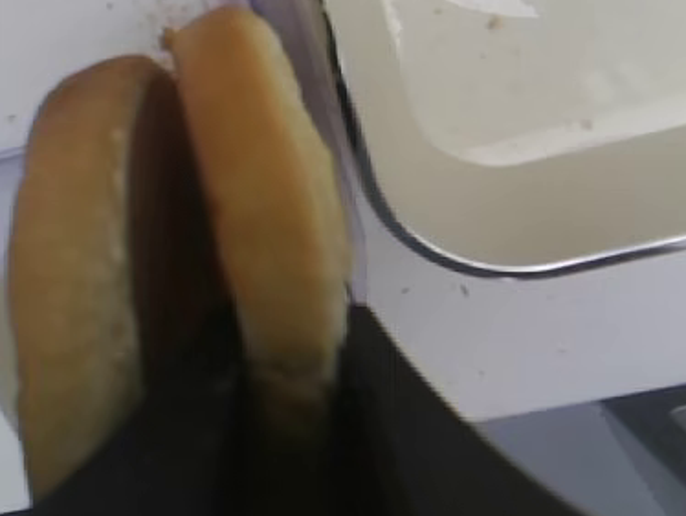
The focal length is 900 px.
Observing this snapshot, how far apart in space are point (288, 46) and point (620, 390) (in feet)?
0.383

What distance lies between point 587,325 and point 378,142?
0.077 meters

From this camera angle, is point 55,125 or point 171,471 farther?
point 55,125

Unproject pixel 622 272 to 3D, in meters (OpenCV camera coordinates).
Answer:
(0.061, 0.003, 0.202)

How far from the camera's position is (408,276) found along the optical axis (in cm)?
20.2

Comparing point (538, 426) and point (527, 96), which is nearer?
point (527, 96)

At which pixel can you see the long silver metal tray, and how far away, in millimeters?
(576, 188), 176 millimeters

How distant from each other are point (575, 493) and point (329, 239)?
0.385m

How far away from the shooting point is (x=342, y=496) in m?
0.104

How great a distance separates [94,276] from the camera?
0.327ft

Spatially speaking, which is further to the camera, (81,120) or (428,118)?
(428,118)

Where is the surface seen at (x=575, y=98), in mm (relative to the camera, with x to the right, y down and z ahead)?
(45, -31, 175)

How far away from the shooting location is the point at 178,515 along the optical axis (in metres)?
0.071

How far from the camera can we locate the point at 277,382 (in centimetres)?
10.1

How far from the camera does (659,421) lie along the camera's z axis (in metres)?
0.438

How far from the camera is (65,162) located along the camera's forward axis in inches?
4.12

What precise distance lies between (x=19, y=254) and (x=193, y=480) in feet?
0.128

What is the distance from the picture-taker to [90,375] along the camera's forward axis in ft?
0.325
